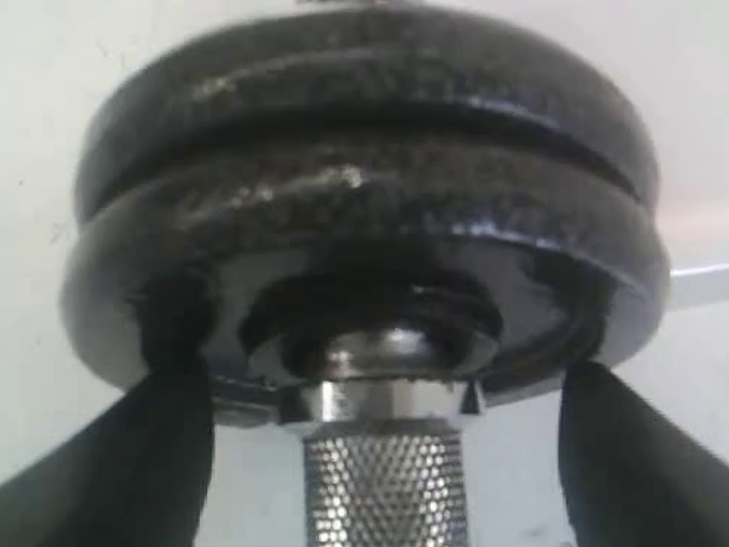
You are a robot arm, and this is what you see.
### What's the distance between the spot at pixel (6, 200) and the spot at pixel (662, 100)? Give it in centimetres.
Just about 16.2 cm.

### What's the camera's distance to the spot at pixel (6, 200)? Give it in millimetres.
It's roughly 166 mm from the lens.

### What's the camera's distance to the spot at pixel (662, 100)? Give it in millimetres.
It's about 187 mm away.

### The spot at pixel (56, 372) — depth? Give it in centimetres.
Roughly 15.7 cm.

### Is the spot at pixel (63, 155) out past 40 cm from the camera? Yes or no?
No

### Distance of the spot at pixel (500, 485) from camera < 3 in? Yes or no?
No

